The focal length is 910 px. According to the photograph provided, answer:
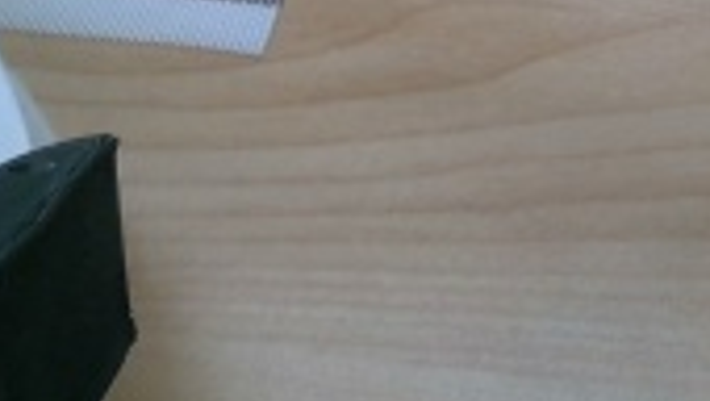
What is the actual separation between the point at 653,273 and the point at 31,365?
0.122 metres

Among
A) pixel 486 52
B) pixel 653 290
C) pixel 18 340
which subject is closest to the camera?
pixel 18 340

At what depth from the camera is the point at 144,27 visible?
0.699 feet

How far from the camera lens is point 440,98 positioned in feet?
0.638

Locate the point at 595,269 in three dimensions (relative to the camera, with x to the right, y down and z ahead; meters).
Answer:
(0.045, 0.013, 0.171)

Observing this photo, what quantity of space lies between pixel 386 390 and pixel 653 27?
0.100 metres

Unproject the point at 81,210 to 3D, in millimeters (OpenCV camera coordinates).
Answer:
(-26, 1, 88)

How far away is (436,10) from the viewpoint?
8.17 inches

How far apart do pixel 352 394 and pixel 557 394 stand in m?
0.036

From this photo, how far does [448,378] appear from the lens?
16.4 centimetres

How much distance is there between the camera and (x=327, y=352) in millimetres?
169

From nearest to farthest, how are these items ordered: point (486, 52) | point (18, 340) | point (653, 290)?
point (18, 340), point (653, 290), point (486, 52)

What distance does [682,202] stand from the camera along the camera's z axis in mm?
175

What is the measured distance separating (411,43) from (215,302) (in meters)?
0.072

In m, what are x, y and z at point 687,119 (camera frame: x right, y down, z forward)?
(0.069, -0.017, 0.185)

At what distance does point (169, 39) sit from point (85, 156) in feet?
0.408

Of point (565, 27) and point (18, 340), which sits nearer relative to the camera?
point (18, 340)

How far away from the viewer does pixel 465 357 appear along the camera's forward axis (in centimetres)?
16.5

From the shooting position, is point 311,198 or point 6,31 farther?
point 6,31

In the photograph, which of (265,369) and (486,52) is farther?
(486,52)

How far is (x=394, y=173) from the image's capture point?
0.186 metres

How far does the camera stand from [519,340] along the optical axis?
0.166 metres
